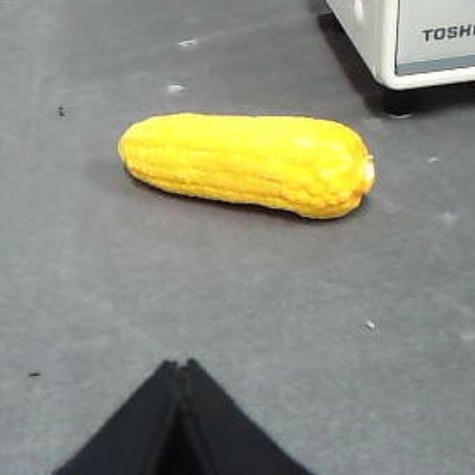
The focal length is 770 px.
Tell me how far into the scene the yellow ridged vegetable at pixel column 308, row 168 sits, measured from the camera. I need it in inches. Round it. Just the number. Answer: 14
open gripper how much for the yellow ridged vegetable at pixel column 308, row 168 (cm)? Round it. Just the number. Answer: 4
